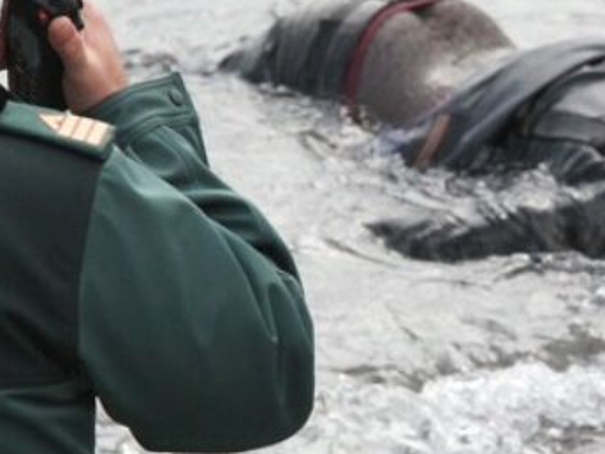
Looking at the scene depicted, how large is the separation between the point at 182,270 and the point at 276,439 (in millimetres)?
372

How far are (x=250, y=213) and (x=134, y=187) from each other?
0.38 metres

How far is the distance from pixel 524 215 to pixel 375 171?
1729mm

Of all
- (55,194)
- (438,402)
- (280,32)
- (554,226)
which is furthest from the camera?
(280,32)

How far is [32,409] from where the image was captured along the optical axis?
16.3 feet

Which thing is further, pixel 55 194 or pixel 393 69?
pixel 393 69

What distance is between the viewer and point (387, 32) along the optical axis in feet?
60.2

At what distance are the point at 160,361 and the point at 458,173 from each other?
1200 centimetres

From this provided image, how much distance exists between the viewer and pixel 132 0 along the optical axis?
76.6ft

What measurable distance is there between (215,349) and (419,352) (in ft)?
30.3

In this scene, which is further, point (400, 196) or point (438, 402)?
point (400, 196)

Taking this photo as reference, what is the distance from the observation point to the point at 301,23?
62.9ft

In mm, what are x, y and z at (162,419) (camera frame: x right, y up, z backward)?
(-142, -195, -5053)

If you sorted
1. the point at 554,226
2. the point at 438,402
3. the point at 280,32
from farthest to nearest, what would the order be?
the point at 280,32
the point at 554,226
the point at 438,402

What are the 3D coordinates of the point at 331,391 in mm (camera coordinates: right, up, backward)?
(78, -444, -13455)

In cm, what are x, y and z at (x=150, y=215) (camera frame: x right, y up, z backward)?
(-15, 1, -501)

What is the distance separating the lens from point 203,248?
5.05m

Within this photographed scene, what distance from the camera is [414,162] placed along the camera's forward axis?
17.3m

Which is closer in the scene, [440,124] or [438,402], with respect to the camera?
[438,402]

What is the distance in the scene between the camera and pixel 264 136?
18.6 meters

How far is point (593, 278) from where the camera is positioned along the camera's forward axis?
610 inches

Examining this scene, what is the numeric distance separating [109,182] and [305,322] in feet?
1.35

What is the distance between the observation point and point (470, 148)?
16777mm
